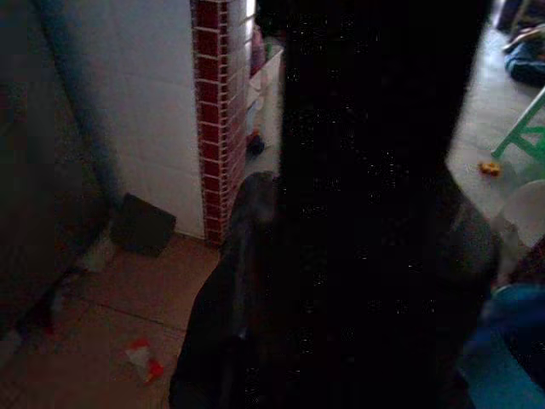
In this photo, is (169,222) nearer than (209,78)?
No

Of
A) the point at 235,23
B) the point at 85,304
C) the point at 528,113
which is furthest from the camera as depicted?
the point at 528,113

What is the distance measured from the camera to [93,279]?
903 mm

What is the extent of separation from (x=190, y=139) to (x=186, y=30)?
24.0cm

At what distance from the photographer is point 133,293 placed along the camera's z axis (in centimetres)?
88.4

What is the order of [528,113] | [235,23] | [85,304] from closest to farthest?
[235,23] < [85,304] < [528,113]

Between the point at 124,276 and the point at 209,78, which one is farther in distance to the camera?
the point at 124,276

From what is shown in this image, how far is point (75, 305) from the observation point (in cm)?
85.0

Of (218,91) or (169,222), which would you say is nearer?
(218,91)

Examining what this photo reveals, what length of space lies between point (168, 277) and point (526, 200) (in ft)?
3.742

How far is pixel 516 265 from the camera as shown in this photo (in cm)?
99.6

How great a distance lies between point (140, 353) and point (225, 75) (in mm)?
625

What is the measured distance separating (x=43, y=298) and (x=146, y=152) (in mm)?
430

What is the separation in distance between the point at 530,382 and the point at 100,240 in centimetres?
96.9

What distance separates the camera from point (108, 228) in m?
0.942

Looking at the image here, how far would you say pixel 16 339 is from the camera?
2.474 feet

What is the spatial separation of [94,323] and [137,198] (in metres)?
0.350

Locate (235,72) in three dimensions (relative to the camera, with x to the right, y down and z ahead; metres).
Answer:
(-0.079, -0.276, 0.727)

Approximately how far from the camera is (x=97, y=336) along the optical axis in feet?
2.630

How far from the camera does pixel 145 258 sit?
3.167 ft

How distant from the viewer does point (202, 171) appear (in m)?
0.846

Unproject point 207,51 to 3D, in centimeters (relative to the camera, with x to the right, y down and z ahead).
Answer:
(-12.4, -28.6, 65.1)

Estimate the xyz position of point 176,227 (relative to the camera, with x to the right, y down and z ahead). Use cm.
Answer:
(-28.7, 7.3, 103.2)
